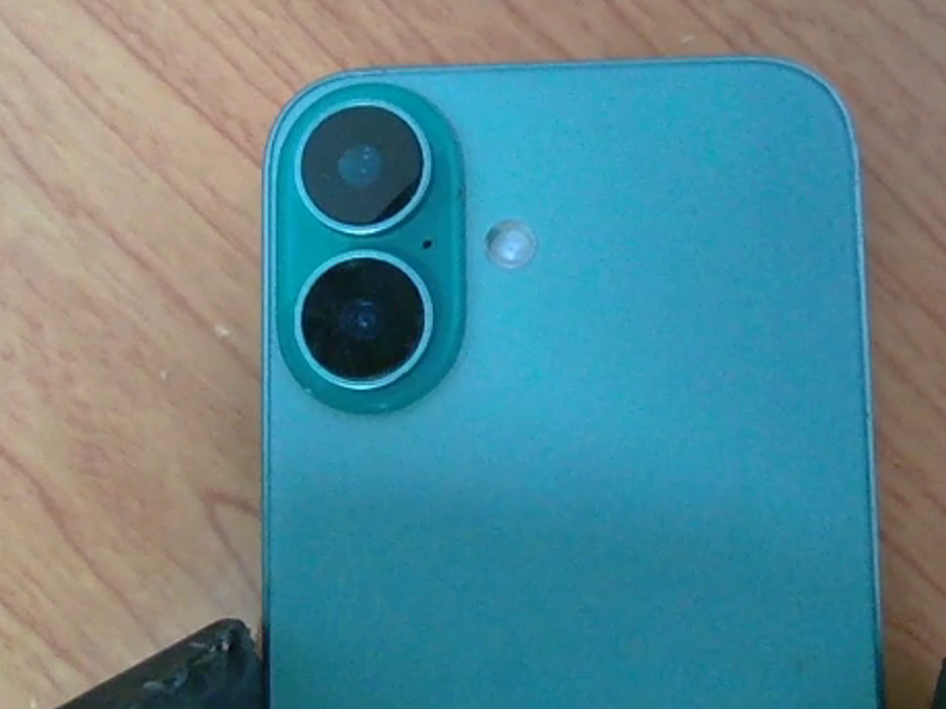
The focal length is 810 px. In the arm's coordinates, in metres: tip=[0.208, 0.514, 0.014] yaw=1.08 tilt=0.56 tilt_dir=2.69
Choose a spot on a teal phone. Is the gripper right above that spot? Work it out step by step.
Teal phone: pixel (571, 495)
Going straight down, the gripper lands at: (603, 664)
Error right in the picture ≈ -0.003 m
Error up in the picture ≈ 0.020 m
Picture right, in the arm's axes = (cos(yaw), sin(yaw)) = (cos(1.08), sin(1.08)) = (0.471, 0.882)
Picture up, in the arm's axes = (-sin(yaw), cos(yaw)) = (-0.882, 0.471)
Move = error right × picture right + error up × picture up = -0.003 × (0.471, 0.882) + 0.020 × (-0.882, 0.471) = (-0.019, 0.007) m
New position = tip + move = (0.208, 0.514) + (-0.019, 0.007) = (0.189, 0.521) m
Distance to move = √((-0.019)² + 0.007²) = 0.02025 m
Lined up (within 0.02 m)? 0.02025 ≥ 0.02, so no
